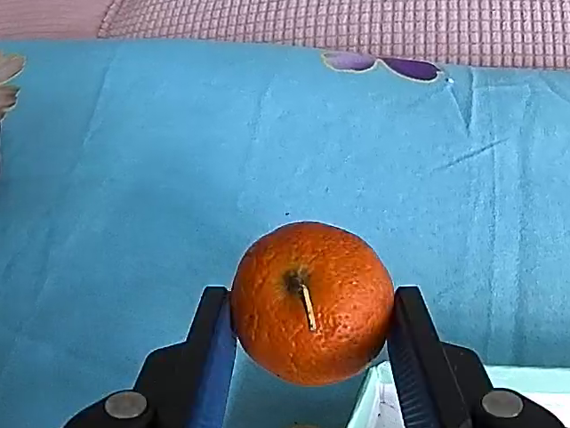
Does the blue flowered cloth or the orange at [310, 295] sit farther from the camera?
The blue flowered cloth.
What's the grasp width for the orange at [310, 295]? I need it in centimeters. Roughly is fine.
3 centimeters.
